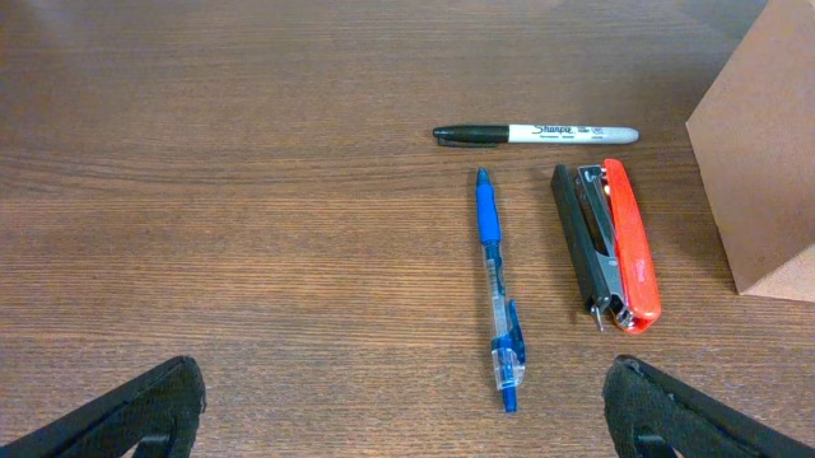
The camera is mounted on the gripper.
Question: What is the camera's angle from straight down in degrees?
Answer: 34

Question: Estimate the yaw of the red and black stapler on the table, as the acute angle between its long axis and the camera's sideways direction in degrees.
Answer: 88

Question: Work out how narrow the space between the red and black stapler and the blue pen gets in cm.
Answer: 3.4

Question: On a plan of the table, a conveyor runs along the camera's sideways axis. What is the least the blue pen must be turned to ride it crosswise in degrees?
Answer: 3

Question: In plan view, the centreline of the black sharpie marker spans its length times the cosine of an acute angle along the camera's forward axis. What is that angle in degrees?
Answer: 84

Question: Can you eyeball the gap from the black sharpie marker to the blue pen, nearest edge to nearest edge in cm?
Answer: 3.0

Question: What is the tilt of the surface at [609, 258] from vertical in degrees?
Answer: 79

